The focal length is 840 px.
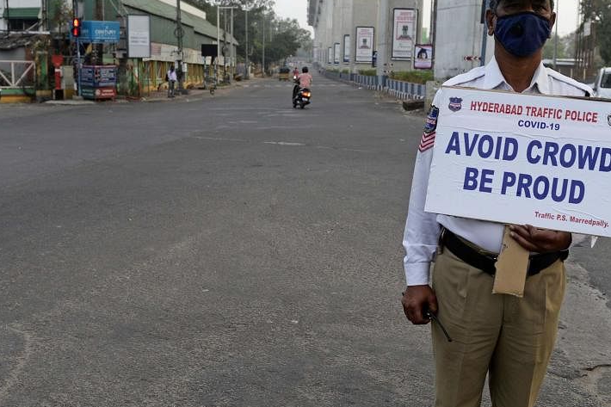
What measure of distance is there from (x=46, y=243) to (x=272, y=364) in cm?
386

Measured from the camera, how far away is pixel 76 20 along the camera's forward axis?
3897 centimetres

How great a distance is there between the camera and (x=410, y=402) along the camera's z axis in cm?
443

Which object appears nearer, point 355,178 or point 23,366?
point 23,366

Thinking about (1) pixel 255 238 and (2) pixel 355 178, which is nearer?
(1) pixel 255 238

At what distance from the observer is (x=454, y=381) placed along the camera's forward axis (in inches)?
119

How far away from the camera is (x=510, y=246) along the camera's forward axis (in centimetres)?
279

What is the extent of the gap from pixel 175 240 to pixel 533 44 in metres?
5.79

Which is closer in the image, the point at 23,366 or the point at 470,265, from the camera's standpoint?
the point at 470,265

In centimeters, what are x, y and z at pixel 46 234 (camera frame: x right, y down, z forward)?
(-261, 31, 839)

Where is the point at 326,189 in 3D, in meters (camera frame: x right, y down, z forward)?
(0.29, -0.19, 11.67)

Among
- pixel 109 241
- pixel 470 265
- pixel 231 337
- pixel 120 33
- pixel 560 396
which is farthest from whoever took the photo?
pixel 120 33

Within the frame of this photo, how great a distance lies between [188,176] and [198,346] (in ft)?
25.0

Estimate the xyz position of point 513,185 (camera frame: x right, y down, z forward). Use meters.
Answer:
(0.70, -0.06, 2.87)

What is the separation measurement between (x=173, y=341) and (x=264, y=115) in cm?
2387

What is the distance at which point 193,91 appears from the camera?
61.8 meters

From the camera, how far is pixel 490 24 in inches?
119

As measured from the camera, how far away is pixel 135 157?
15.3 m

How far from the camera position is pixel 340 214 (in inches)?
388

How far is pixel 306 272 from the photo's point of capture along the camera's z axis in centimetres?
720

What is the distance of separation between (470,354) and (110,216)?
7.05 meters

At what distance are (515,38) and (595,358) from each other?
301cm

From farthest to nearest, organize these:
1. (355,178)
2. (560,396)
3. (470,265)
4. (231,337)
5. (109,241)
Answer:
(355,178) > (109,241) > (231,337) > (560,396) > (470,265)
